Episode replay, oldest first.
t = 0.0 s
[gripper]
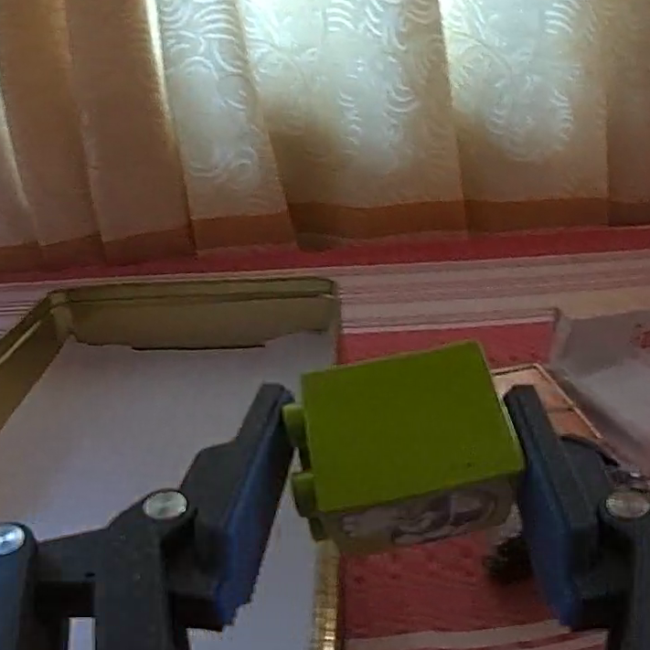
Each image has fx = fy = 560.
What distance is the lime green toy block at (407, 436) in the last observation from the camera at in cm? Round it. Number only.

10

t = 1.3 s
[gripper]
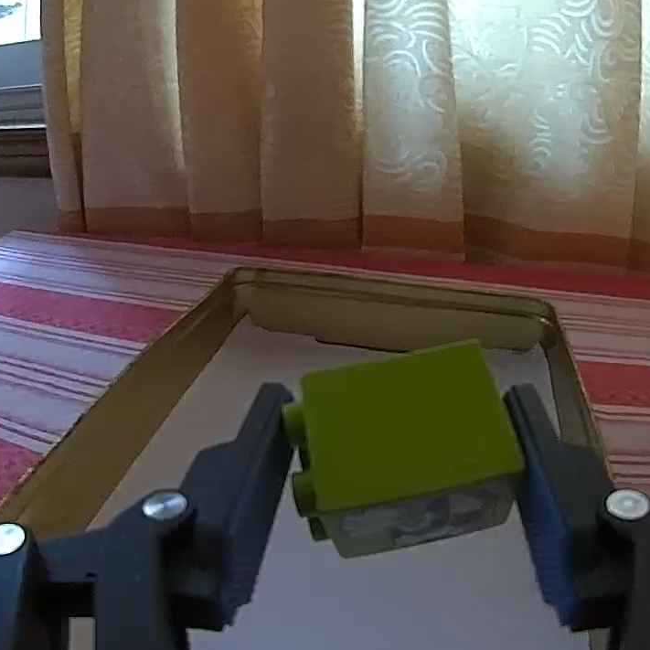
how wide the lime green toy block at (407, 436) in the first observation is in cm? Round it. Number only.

4

